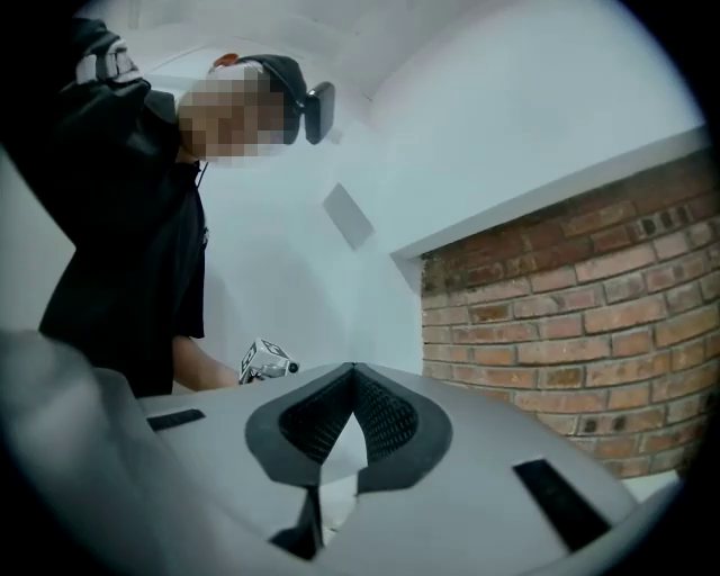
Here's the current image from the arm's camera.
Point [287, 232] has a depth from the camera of 21.2 inches.
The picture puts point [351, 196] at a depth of 21.4 inches.
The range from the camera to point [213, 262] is 15.6 inches.
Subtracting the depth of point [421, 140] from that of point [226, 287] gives -4.2 inches.
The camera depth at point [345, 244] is 25.1 inches.
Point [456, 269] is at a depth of 20.1 inches.
